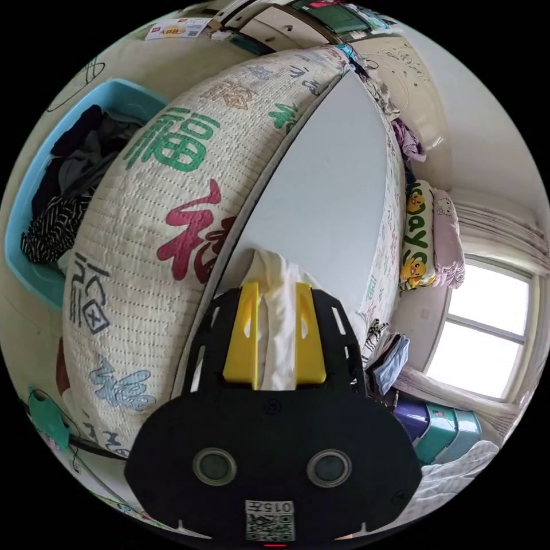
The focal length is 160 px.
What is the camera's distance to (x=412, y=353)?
52.65 inches

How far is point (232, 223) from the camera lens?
202mm

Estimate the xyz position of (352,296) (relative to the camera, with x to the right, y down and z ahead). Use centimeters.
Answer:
(23.6, 5.4, 47.2)

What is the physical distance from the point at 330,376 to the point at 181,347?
0.194 m

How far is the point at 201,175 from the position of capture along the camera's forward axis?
16.2 centimetres

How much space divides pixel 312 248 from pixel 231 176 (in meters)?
0.187

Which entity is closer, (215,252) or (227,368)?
(227,368)

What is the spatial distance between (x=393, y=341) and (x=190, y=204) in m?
1.497

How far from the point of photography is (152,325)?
15.0cm

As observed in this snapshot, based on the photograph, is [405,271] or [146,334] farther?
[405,271]

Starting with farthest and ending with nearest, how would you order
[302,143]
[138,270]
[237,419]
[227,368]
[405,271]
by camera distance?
[405,271], [302,143], [138,270], [227,368], [237,419]

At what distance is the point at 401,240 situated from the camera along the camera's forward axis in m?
1.157

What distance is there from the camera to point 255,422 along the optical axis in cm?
4.0

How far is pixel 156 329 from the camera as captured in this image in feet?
0.503

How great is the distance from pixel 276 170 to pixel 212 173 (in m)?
0.095

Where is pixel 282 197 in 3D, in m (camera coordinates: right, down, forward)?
(0.008, -0.125, 0.226)

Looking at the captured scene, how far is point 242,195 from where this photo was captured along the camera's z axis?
0.204 metres

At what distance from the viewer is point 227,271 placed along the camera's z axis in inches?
7.62

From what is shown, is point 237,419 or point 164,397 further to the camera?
point 164,397

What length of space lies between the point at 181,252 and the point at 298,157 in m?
0.242

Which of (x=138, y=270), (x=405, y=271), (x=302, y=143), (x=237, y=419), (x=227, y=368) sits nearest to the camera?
(x=237, y=419)

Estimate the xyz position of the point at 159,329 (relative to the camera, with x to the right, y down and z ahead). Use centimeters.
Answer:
(-14.1, 5.9, 15.6)

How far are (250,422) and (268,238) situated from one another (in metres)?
0.213
